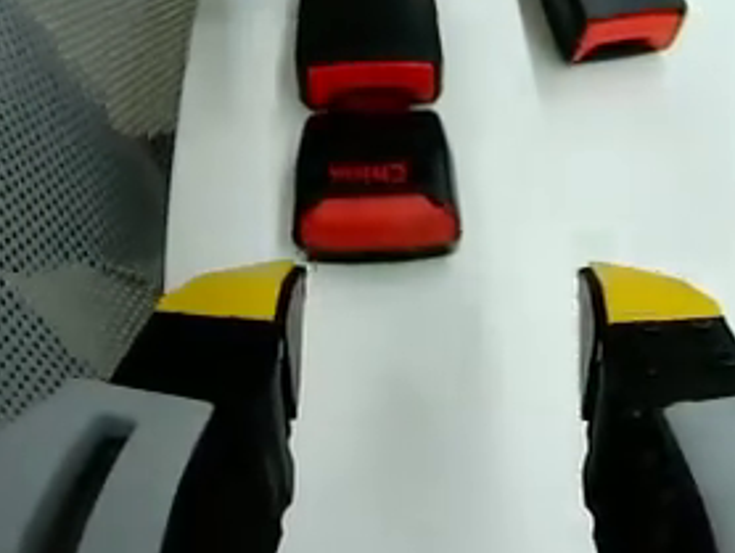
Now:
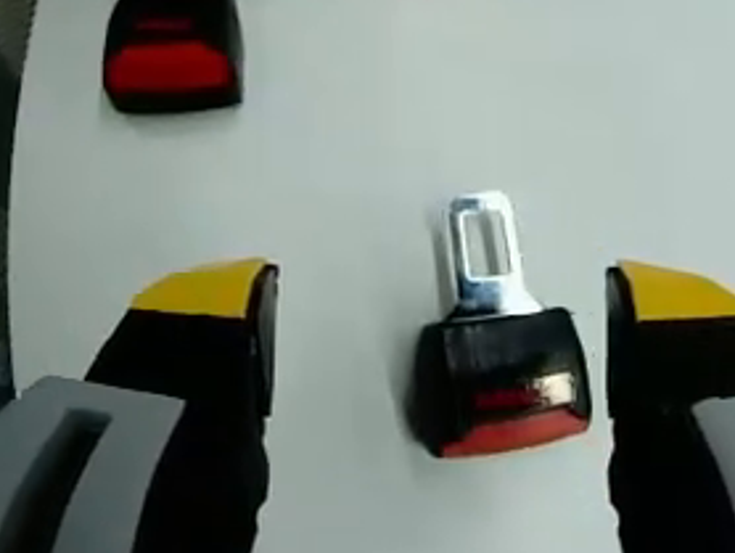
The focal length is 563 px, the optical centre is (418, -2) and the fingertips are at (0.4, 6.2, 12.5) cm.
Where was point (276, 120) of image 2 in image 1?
[497, 266]
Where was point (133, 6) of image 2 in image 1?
[324, 143]
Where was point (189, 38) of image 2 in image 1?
[403, 191]
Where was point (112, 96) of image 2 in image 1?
[302, 245]
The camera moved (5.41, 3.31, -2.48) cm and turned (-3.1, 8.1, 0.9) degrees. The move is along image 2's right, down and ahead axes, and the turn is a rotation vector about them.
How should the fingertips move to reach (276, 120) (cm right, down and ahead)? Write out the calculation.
Match in image 1: (497, 266)
Lens distortion: too large to triangulate
Depth ≈ 20.1 cm
Right of the camera ≈ -5.3 cm
Down from the camera ≈ 4.5 cm
From the fingertips = (right, down, depth) - fingertips = (-5.3, 4.5, 20.1) - (0.4, 6.2, 12.5) = (-5.7, -1.7, 7.6) cm
If I closed now, would that point be between the fingertips? no
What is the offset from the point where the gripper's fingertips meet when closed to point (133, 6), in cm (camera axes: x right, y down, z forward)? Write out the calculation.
Match in image 1: (324, 143)
Lens distortion: too large to triangulate
Depth ≈ 18.6 cm
Right of the camera ≈ -10.3 cm
Down from the camera ≈ 0.3 cm
From the fingertips = (right, down, depth) - fingertips = (-10.3, 0.3, 18.6) - (0.4, 6.2, 12.5) = (-10.7, -5.9, 6.1) cm
If I closed now, would that point be between the fingertips? no
